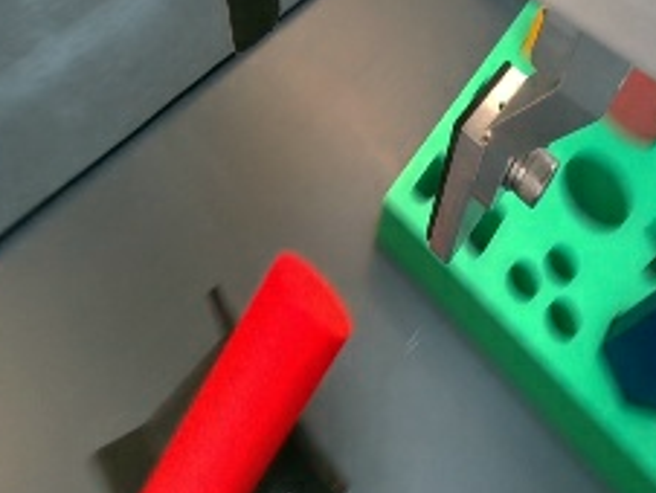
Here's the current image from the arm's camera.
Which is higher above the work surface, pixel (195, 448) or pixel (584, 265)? pixel (195, 448)
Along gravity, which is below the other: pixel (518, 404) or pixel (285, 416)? pixel (518, 404)
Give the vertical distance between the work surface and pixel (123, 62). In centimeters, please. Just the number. 3.6
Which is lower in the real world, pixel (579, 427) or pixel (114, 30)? pixel (579, 427)
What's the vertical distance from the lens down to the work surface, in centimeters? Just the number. 34.2
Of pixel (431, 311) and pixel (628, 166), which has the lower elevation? pixel (431, 311)
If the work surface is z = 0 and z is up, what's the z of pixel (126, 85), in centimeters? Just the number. 2.7
